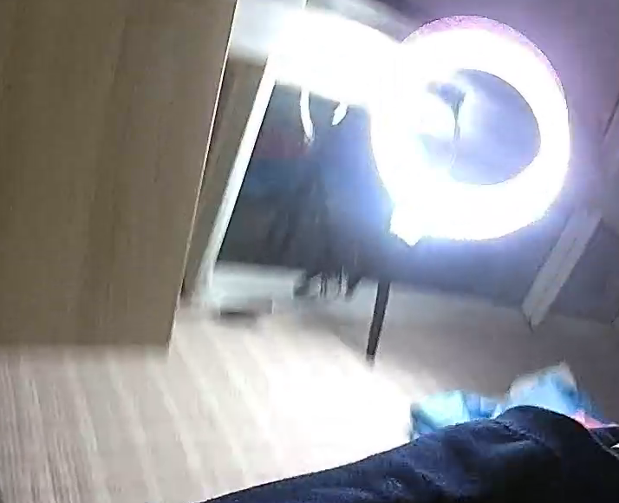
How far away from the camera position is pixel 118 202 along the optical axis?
52.0cm

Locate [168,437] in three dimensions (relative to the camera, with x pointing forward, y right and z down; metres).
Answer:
(0.552, -0.155, 0.206)

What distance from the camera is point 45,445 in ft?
1.537

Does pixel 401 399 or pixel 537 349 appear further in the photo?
pixel 537 349

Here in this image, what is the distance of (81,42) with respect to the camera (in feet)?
1.489

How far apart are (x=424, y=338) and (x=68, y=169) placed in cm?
77.1

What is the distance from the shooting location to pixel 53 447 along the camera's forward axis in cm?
47.3

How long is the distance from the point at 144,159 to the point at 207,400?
0.307 m

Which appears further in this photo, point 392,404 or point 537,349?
point 537,349

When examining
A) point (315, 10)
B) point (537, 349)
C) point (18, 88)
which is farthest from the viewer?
point (537, 349)

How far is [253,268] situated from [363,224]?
0.191m

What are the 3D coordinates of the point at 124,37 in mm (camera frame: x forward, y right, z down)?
(474, -164, -218)

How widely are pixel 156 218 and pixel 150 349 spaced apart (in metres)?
0.157

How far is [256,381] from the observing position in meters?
0.708

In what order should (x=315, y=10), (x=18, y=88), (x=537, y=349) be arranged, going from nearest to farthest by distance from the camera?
(x=18, y=88)
(x=315, y=10)
(x=537, y=349)

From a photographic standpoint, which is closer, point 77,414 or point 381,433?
point 77,414

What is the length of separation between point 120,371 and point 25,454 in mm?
179

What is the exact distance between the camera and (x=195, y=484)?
50.9 centimetres

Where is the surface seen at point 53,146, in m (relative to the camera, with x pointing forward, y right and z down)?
(0.469, -0.238, -0.112)

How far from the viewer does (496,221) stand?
2.300 ft

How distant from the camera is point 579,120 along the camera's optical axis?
0.940 m

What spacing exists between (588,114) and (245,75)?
72.4cm

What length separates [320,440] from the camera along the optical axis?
0.656 m
